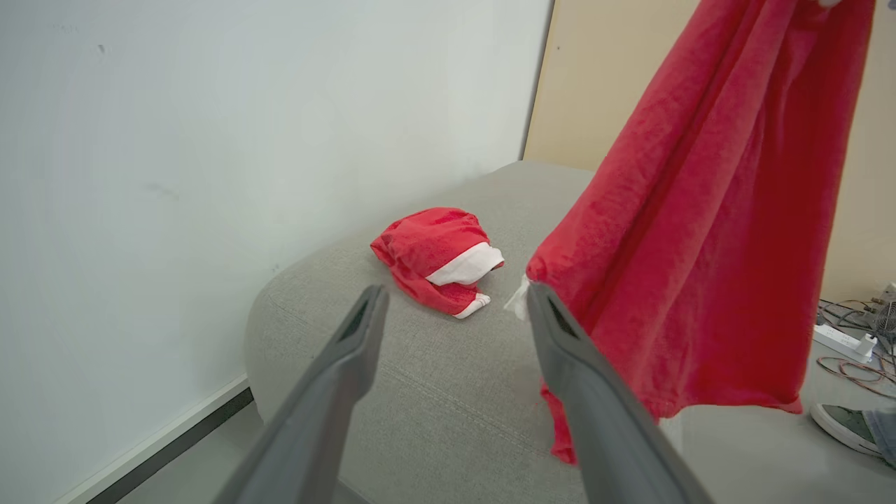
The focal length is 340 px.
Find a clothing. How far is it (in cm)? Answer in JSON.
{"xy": [434, 249], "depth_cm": 40.0}
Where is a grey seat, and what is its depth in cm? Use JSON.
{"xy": [452, 428], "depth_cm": 33.5}
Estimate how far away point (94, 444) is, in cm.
44.4
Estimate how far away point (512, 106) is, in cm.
130.8
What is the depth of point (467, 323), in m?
0.400
